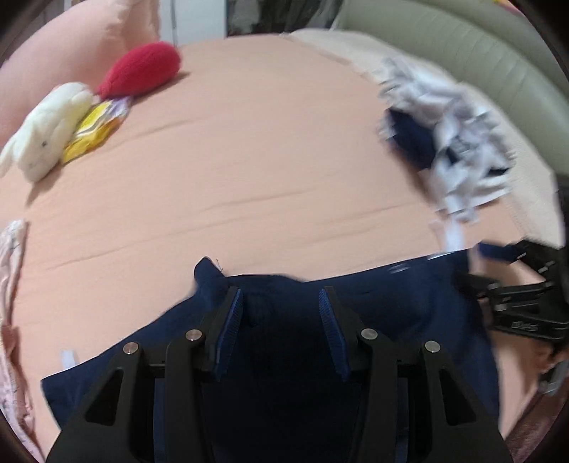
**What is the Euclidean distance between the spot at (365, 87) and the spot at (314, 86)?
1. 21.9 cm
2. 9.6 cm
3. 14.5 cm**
3

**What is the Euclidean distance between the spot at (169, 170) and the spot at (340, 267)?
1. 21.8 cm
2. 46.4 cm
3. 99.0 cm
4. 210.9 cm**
1

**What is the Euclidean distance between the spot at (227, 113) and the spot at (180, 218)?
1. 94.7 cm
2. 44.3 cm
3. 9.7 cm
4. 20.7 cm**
4

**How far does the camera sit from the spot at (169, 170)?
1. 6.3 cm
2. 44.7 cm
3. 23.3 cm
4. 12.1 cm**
3

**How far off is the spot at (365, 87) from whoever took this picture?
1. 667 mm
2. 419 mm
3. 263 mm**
2

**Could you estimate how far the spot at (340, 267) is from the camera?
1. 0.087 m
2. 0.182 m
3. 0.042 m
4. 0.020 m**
2

